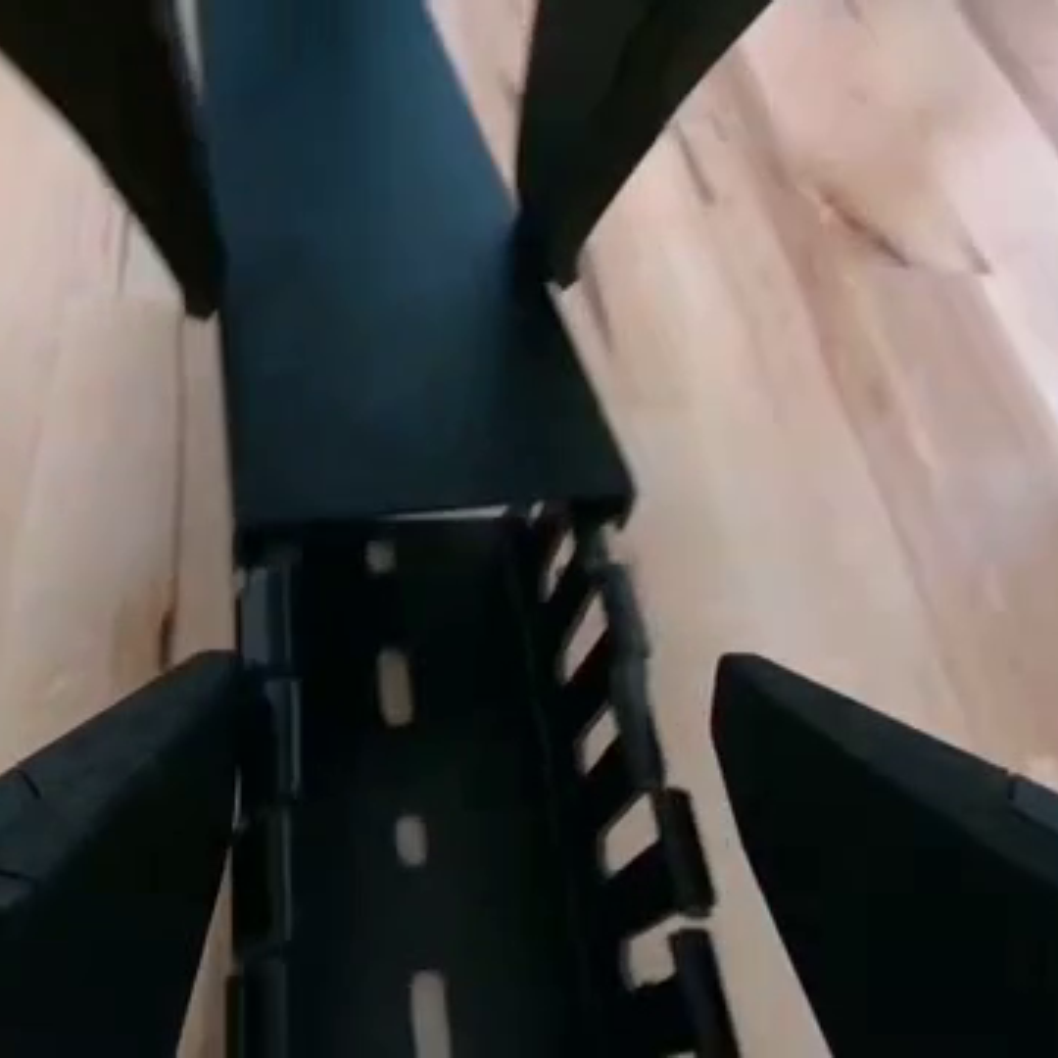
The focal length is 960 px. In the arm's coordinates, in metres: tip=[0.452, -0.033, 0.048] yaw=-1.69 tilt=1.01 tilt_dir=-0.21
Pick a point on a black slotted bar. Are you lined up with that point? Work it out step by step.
Black slotted bar: pixel (427, 794)
Spot straight below the gripper: (448, 800)
Gap right in the picture ~ -0.003 m
Gap up in the picture ~ 0.001 m
Picture right, in the arm's axes = (cos(yaw), sin(yaw)) = (cos(-1.69), sin(-1.69)) = (-0.119, -0.993)
Picture up, in the arm's axes = (-sin(yaw), cos(yaw)) = (0.993, -0.119)
Move = gap right * picture right + gap up * picture up = -0.003 * (-0.119, -0.993) + 0.001 * (0.993, -0.119) = (0.001, 0.003) m
Target = tip + move = (0.452, -0.033) + (0.001, 0.003) = (0.453, -0.030) m
Distance to move = sqrt(0.001**2 + 0.003**2) = 0.003 m
Lined up (within 0.02 m)? 0.003 < 0.02, so yes
